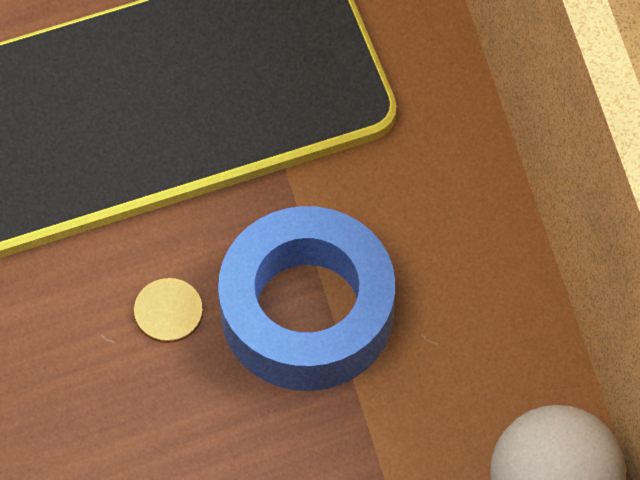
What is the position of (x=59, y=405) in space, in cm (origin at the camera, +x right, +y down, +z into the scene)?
(-8.0, 5.1, 83.1)

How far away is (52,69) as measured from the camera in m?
0.874

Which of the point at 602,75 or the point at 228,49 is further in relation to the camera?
the point at 228,49

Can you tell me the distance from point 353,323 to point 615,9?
0.149 m

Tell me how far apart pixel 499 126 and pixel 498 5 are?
0.154 feet

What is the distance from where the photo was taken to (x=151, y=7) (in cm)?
88.4

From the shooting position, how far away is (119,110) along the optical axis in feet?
2.844

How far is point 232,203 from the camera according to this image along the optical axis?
2.826ft

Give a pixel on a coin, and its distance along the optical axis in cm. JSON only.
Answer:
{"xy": [168, 310], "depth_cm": 84.3}

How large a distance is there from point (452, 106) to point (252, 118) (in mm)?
65

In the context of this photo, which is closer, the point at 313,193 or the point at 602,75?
the point at 602,75

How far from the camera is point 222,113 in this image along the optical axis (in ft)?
2.842

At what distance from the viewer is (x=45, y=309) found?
0.845m

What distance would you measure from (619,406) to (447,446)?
5.4 centimetres

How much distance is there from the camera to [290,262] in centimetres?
84.7

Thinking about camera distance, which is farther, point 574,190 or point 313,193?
point 313,193

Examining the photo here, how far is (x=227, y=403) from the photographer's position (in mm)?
831

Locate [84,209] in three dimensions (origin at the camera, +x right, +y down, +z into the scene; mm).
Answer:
(-74, -10, 851)
